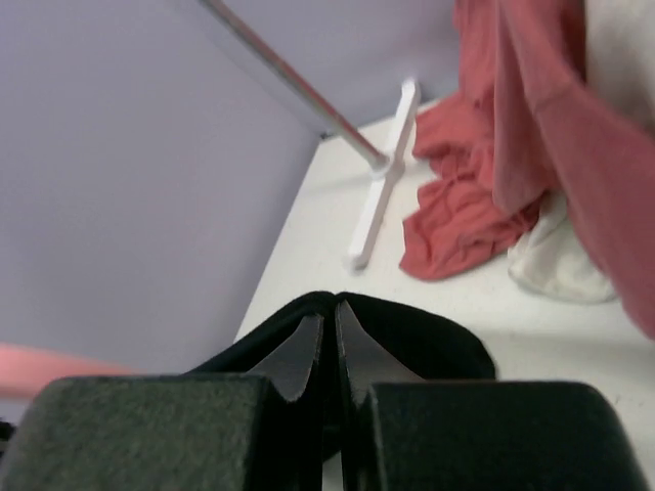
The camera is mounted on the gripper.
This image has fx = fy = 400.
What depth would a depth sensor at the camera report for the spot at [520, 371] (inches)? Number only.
14.9

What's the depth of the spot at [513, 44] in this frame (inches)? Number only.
6.4

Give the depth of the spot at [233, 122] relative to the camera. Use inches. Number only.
33.5

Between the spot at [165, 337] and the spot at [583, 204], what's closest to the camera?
spot at [583, 204]

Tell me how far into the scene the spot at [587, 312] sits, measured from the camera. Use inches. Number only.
14.2

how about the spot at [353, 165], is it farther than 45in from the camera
No

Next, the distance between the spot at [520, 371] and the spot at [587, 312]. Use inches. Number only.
3.2

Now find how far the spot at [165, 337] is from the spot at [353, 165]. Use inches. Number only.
19.1

